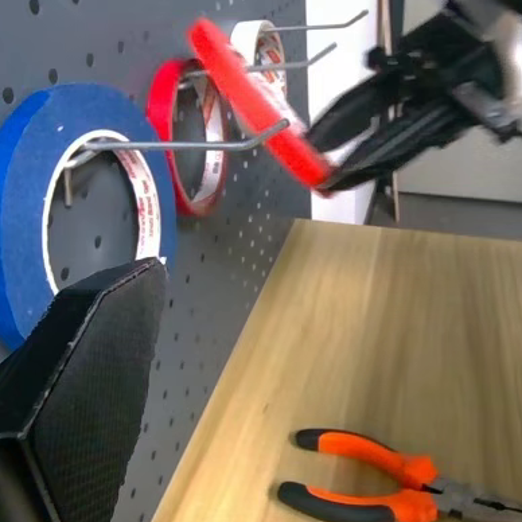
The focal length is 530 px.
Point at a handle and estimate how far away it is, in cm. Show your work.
Pixel: (413, 472)
Opposite edges: (297, 432), (434, 477)
Size in pixels = √((434 − 297)² + (477 − 432)²) = 144 px
Physical size ≈ 8.8 cm
Depth = focal length × physical size / size in pixels = 530 × 8.8 / 144 = 32.4 cm
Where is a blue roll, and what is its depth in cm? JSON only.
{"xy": [57, 117], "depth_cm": 19.2}
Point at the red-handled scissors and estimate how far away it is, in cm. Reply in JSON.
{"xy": [431, 497], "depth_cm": 30.3}
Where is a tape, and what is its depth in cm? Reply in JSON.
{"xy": [171, 106], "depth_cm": 27.3}
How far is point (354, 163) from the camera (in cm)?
28.9
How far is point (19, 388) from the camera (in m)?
0.062
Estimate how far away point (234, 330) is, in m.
0.426
